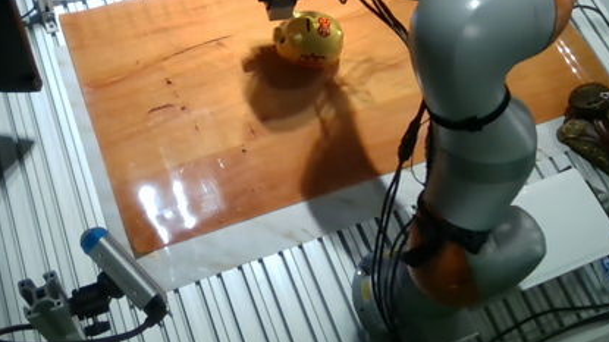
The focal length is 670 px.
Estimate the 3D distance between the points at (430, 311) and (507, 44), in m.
0.428
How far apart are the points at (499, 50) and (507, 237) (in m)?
0.333
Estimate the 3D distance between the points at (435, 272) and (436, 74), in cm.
31.2
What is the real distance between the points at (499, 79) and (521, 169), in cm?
14.9
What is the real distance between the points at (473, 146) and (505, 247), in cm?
20.0
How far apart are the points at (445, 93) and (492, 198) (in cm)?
18.2
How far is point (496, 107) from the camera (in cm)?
83.3
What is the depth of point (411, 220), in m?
0.991
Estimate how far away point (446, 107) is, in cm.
84.8
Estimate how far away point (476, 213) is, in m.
0.911
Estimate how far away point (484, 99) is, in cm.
82.0
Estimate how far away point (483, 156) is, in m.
0.875
